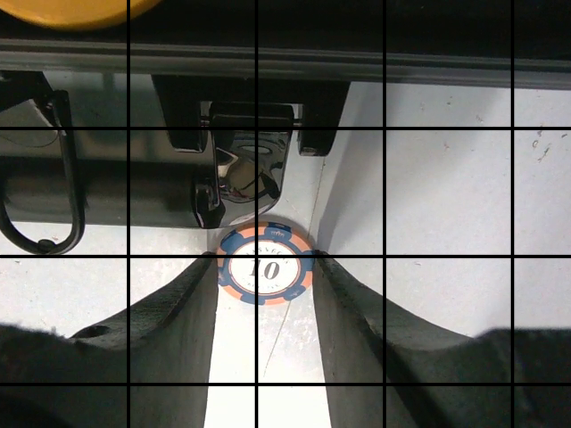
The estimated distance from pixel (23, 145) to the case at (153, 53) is 2.4 inches.
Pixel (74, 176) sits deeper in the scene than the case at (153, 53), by 1.6 inches.
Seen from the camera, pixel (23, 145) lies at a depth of 3.9 inches.
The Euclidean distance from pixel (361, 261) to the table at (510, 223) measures 2.2 inches.
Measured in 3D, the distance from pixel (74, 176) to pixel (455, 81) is 3.7 inches.
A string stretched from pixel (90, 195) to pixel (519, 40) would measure 4.2 inches.
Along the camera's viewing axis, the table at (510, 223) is 5.7 inches out.
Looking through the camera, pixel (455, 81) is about 2.7 inches away.
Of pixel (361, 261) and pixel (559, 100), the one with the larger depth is pixel (361, 261).
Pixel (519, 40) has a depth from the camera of 2.6 inches.
